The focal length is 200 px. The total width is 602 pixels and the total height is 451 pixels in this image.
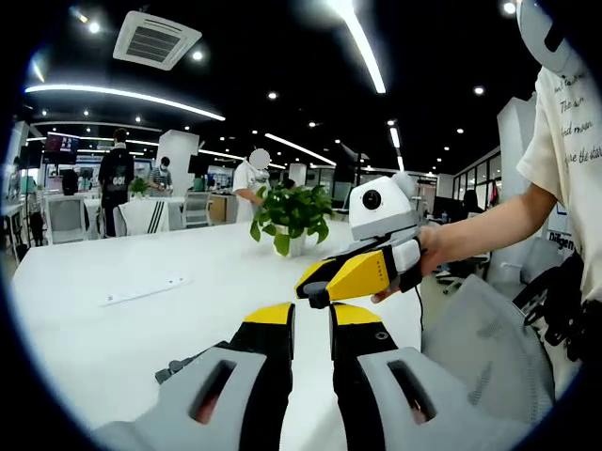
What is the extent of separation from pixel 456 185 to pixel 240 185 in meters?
5.846

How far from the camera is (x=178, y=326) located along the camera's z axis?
0.282 metres

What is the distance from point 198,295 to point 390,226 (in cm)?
45.4

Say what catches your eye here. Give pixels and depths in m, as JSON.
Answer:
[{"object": "plant", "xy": [288, 215], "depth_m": 0.735}]

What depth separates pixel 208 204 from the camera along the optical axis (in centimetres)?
293.2

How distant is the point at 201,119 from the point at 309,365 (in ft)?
17.316

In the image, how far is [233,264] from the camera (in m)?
0.644

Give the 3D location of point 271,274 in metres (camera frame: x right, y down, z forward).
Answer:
(-0.117, 0.178, 0.604)

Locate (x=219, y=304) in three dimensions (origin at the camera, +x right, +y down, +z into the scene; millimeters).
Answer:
(-204, 199, 394)

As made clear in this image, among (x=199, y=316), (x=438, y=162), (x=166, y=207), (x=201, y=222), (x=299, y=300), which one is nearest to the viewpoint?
(x=199, y=316)

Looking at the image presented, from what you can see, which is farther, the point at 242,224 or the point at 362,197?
the point at 242,224

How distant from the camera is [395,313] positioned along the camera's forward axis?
41.9 cm

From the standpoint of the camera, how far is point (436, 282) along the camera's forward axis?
211.9 centimetres

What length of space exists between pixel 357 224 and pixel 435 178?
19.855ft

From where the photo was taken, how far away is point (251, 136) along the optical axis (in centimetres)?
499.8

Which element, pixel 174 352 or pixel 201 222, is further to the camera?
pixel 201 222

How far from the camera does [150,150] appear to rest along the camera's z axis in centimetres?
426.4

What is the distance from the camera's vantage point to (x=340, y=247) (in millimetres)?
1014
